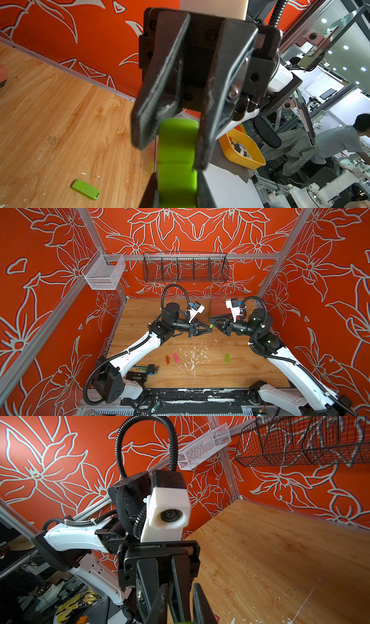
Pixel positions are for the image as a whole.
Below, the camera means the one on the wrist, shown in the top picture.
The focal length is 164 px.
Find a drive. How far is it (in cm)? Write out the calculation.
Location: (177, 174)
Edges: (157, 177), (197, 178)
Apparent span = √((197 − 157)² + (178 − 177)²) = 40 px
Actual span ≈ 1.9 cm
Depth = focal length × actual span / apparent span = 164 × 1.9 / 40 = 7.8 cm
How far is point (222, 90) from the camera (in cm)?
8.2
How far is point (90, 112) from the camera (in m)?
0.500
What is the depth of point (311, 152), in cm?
205.7
